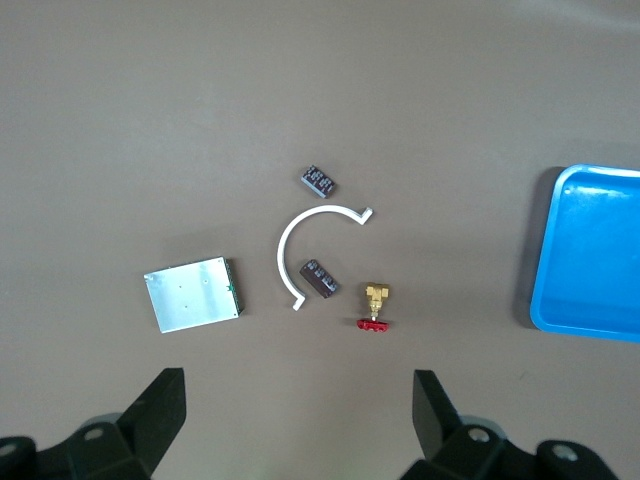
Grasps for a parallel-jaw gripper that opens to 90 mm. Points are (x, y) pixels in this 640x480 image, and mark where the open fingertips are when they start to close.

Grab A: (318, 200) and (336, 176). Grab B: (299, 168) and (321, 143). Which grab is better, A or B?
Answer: A

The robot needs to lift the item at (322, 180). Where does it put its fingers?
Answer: [[308, 194], [329, 169]]

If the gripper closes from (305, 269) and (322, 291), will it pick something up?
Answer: No

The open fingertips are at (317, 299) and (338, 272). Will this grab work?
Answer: Yes

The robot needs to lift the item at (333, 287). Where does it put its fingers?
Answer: [[307, 287], [330, 266]]

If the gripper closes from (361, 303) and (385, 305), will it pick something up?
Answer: Yes

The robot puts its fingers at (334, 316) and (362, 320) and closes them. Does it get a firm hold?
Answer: No

